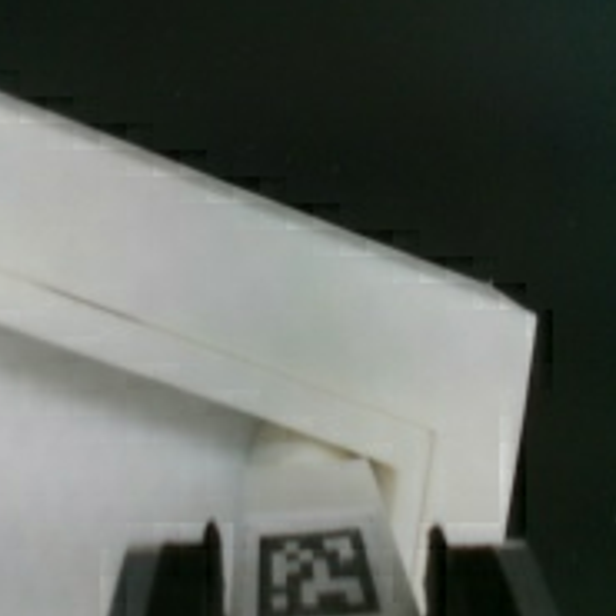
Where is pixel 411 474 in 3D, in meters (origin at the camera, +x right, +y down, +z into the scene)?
(0.025, 0.022, 0.126)

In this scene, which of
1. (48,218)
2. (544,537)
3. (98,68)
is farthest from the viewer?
(544,537)

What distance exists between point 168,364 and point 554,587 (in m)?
0.122

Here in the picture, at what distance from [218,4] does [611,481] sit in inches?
5.45

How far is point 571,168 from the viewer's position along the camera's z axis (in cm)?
15.1

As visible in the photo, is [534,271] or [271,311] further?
[534,271]

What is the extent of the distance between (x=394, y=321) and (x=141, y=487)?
0.256 feet

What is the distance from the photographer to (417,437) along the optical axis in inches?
4.94

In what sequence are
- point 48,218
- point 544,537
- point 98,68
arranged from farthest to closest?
1. point 544,537
2. point 98,68
3. point 48,218

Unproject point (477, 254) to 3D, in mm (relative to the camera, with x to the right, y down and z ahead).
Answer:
(48, -9, 152)

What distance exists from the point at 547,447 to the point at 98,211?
0.130 meters

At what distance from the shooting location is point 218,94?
0.143 meters

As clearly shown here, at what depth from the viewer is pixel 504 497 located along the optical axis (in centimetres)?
12.8

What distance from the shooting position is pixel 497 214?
15.1 cm

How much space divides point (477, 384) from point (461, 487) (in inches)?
0.57

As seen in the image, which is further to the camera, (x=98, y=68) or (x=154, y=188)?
(x=98, y=68)

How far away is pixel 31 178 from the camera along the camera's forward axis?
0.373ft

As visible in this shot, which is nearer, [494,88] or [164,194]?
[164,194]

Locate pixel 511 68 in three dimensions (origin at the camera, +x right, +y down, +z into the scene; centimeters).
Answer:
(5.6, -3.7, 14.7)

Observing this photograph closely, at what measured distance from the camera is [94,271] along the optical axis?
0.382 ft

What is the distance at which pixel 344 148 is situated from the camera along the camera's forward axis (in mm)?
146

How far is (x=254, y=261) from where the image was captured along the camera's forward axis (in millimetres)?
119

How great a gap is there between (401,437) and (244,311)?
41mm
